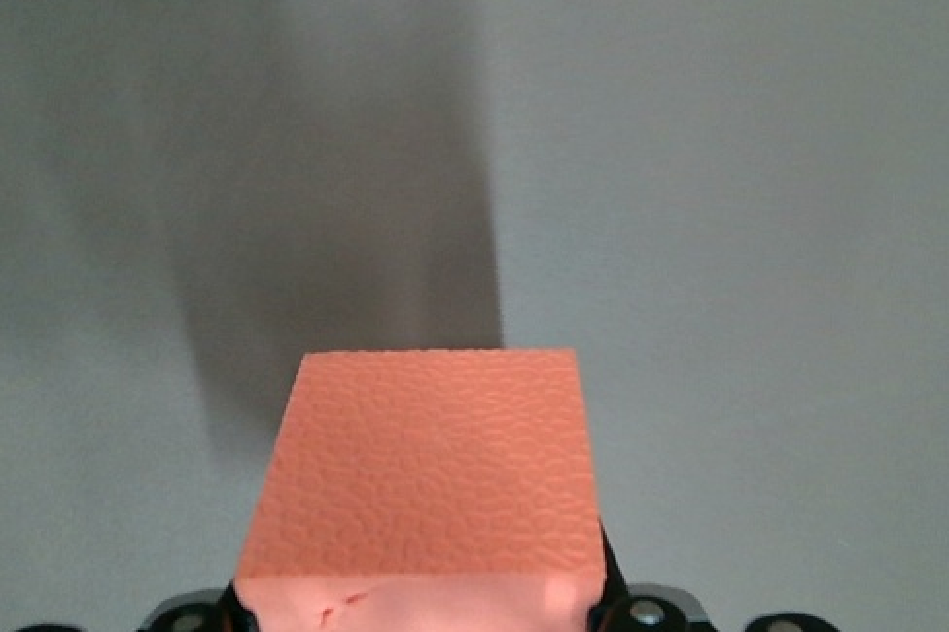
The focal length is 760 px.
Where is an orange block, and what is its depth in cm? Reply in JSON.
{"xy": [419, 576], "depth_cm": 11.8}
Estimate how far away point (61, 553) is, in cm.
20.0
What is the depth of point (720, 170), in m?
0.21
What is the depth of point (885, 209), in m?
0.23
